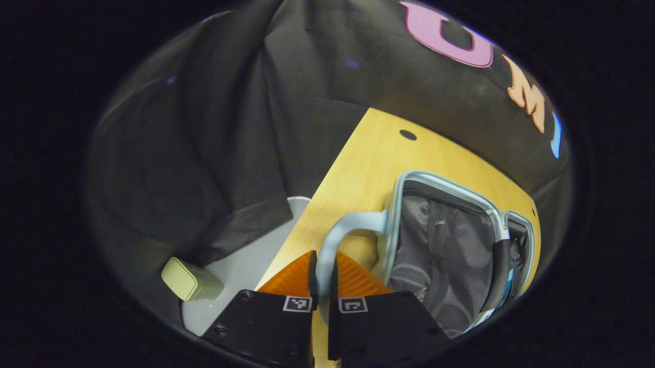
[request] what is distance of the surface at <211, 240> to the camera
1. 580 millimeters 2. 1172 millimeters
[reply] 1
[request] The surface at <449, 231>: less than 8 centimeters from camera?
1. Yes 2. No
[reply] 2
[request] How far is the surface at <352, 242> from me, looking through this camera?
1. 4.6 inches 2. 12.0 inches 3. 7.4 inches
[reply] 3
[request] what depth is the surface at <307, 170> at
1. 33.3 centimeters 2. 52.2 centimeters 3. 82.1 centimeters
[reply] 3
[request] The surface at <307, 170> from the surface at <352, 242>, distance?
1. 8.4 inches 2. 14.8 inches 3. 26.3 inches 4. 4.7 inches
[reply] 3
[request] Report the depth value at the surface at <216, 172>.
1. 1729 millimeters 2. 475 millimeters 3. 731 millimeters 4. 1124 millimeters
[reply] 2
